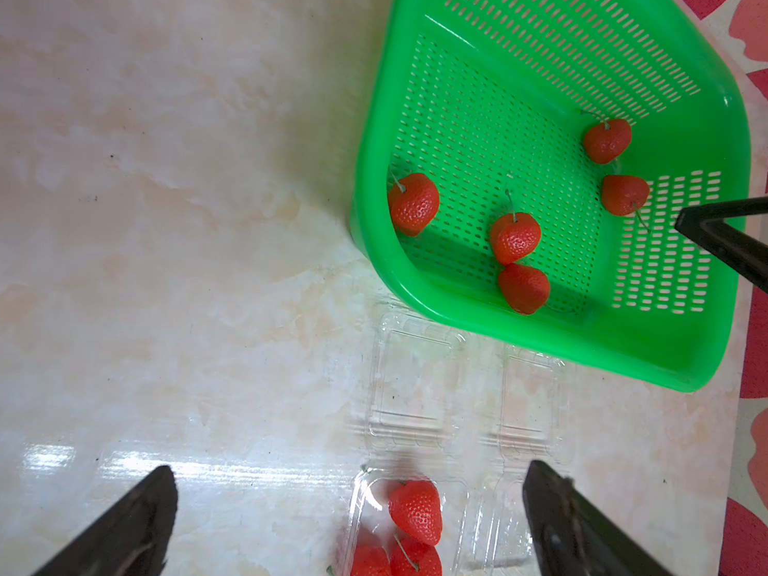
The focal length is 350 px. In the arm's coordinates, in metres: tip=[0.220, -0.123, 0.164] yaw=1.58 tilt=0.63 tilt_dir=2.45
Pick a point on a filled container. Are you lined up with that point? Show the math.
Filled container: at (355, 515)
Spot straight below the gripper: (250, 364)
Offset right in the picture: about 0.077 m
Offset up in the picture: about -0.116 m
Picture right, in the arm's axes = (cos(yaw), sin(yaw)) = (cos(1.58), sin(1.58)) = (-0.009, 1.000)
Picture up, in the arm's axes = (-sin(yaw), cos(yaw)) = (-1.000, -0.009)
Move = offset right * picture right + offset up * picture up = 0.077 * (-0.009, 1.000) + (-0.116) * (-1.000, -0.009) = (0.115, 0.078) m
Goal = tip + move = (0.220, -0.123) + (0.115, 0.078) = (0.335, -0.045) m
Length of the move = sqrt(0.115^2 + 0.078^2) = 0.139 m
Lined up (within 0.02 m)? 0.139 >= 0.02, so no
